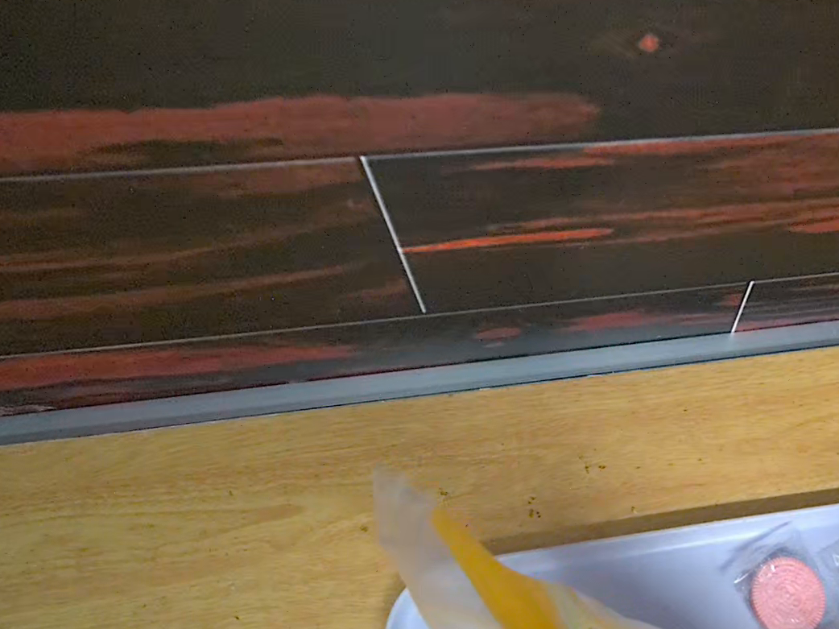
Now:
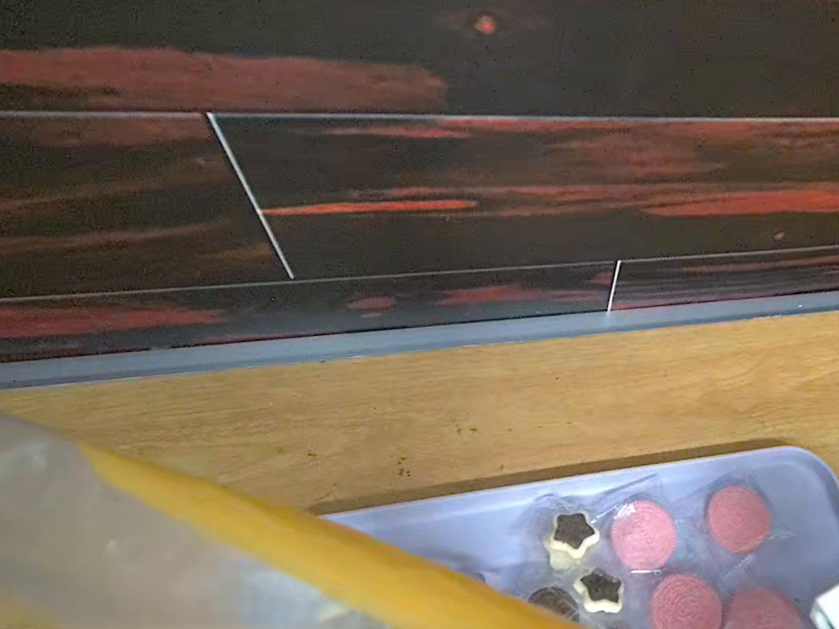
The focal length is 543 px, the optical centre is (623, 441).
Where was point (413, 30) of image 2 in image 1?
[572, 55]
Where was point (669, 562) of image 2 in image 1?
[818, 625]
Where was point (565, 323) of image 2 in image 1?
[688, 347]
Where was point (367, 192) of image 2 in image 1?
[504, 226]
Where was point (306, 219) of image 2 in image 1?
[443, 255]
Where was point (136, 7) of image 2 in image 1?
[303, 56]
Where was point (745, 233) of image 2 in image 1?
out of view
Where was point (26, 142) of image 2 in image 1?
[194, 196]
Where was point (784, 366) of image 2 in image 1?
out of view
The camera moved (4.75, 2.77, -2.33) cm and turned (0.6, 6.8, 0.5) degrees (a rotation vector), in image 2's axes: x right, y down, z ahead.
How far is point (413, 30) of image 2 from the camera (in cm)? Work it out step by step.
Same point in image 1: (572, 55)
Lens distortion: small, but non-square pixels can throw off triangulation
Estimated depth ~ 25.2 cm
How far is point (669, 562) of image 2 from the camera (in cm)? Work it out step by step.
Same point in image 1: (818, 625)
Lens distortion: small, but non-square pixels can throw off triangulation
Estimated depth ~ 35.1 cm
